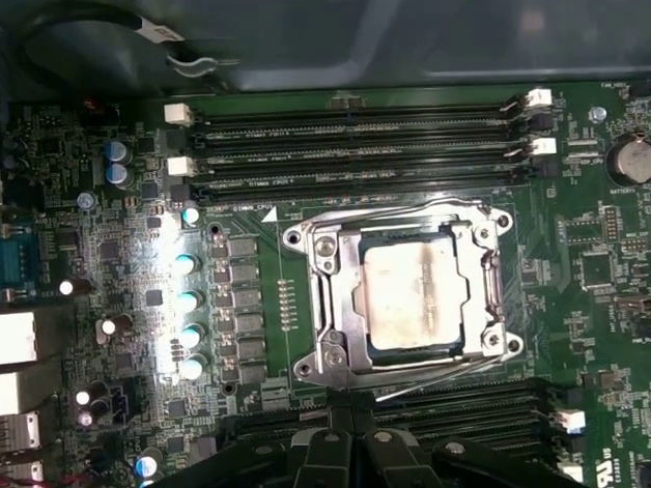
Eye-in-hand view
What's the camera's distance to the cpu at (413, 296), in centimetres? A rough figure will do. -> 17 centimetres
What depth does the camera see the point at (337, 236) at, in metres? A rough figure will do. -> 0.17 metres
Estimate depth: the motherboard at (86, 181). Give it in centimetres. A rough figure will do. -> 17 centimetres
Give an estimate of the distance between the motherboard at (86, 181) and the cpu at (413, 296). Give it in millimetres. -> 145 millimetres
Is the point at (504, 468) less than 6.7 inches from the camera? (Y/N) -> Y
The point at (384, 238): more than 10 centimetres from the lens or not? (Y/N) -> Y
